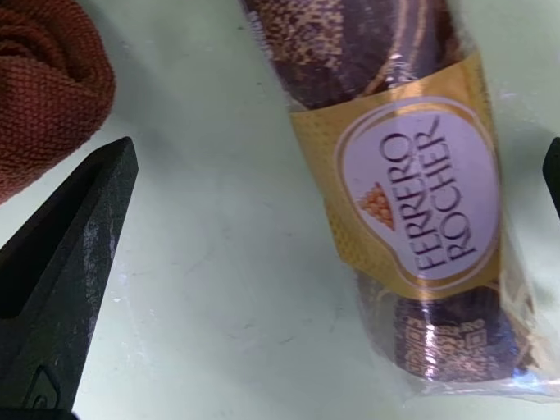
Operator: Compare the depth of the oblong packet near (412, 153) and the spot at (548, 248); which is closer to the camera?
Robot: the oblong packet near (412, 153)
Operator: how far apart the oblong packet near (412, 153) and the spot at (548, 248)
Robot: 0.065 meters
Operator: Along the optical axis, what's the offset from the spot at (28, 70) to the spot at (505, 36)?
Robot: 0.020 meters
Operator: what is distance of the spot at (283, 24) to the camera
Robot: 0.094 meters
Operator: What is the distance between the camera and the spot at (475, 43)?
Robot: 0.119 meters
Operator: Estimate depth: the spot at (515, 314).
Robot: 0.114 meters
Operator: distance from the spot at (515, 314) to the spot at (475, 43)?
Robot: 0.061 meters
Operator: How much is the distance from the spot at (61, 379) to the spot at (28, 70)?
Robot: 0.055 meters
